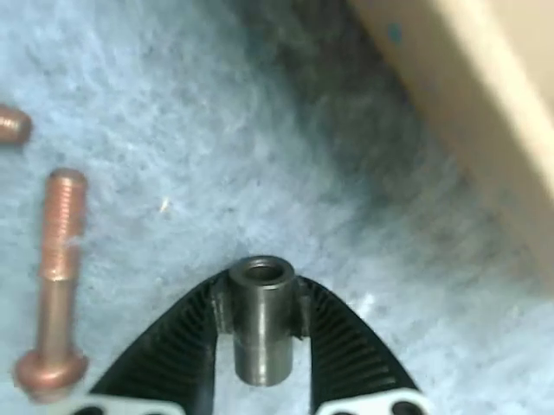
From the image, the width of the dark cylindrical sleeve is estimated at 16 millimetres.
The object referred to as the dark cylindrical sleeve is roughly 35 millimetres long.
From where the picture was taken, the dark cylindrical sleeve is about 104 millimetres away.
